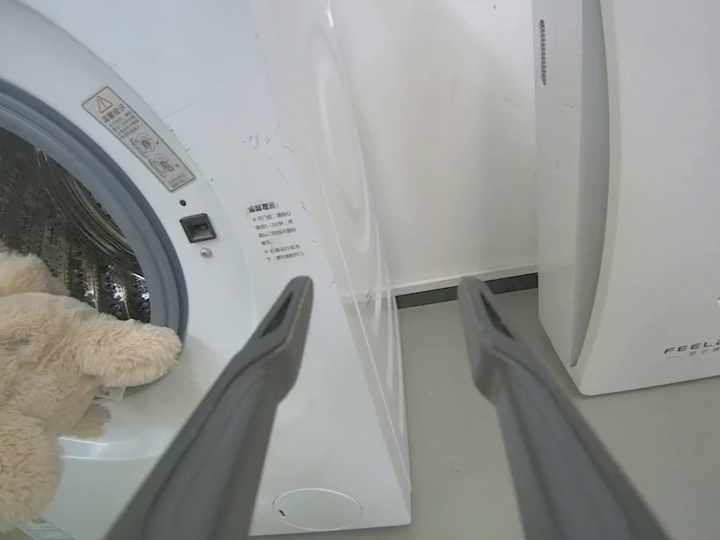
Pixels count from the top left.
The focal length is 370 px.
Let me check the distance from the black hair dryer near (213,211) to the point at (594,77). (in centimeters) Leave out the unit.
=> Not visible.
